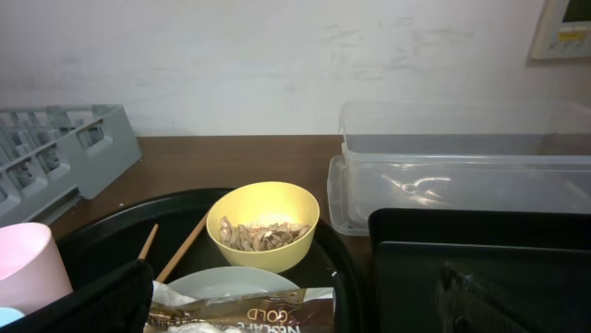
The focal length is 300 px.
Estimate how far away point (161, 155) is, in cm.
58.6
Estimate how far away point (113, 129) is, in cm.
51.3
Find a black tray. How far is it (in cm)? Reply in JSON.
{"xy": [105, 244], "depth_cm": 36.5}
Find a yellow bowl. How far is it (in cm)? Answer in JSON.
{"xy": [270, 203], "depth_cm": 36.7}
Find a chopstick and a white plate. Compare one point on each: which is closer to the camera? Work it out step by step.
Chopstick: pixel (175, 259), depth ≈ 32.6 cm
White plate: pixel (223, 281), depth ≈ 28.6 cm
Depths: 28.6 < 32.6
Answer: white plate
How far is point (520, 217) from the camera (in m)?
0.306
